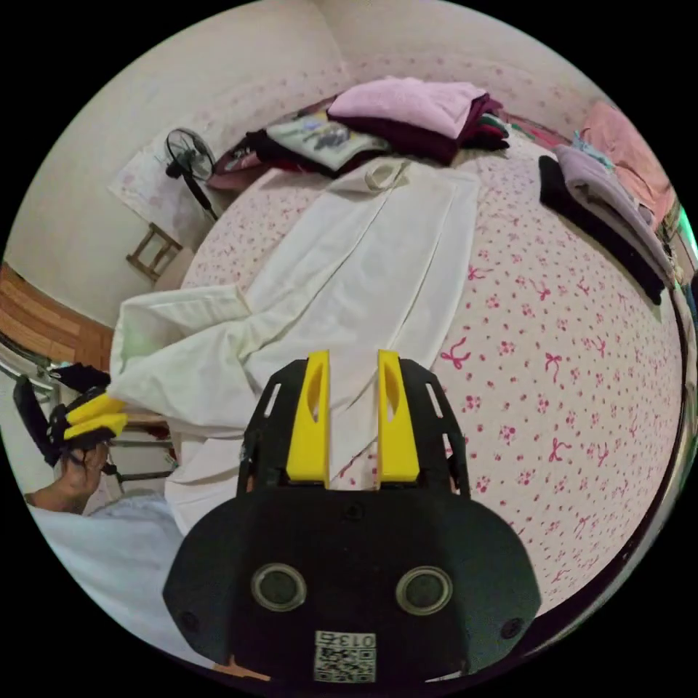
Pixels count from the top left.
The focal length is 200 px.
Question: What's the distance from my viewpoint to the spot at (335,462)?
a: 19 cm
b: 5 cm
c: 10 cm
Answer: a

Question: distance from camera to the spot at (442,352)?
a: 152 cm
b: 77 cm
c: 20 cm
d: 39 cm
Answer: c

Question: At what distance from the camera does the spot at (291,452) appear?
a: 9 cm
b: 18 cm
c: 13 cm
d: 7 cm
Answer: d

Question: From where the camera stands, is the spot at (318,186) or the spot at (300,281) closer?
a: the spot at (318,186)
b: the spot at (300,281)
Answer: b

